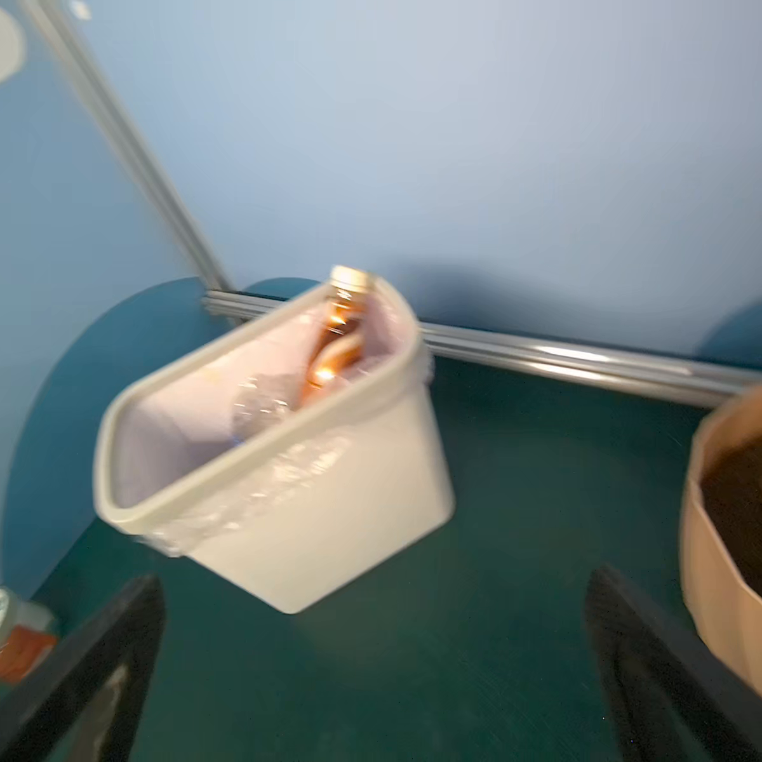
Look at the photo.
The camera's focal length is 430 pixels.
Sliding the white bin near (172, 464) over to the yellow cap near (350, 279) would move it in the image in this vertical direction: up.
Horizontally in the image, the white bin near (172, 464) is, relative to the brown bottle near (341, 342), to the left.
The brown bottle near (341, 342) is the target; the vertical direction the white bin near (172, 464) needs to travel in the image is up.
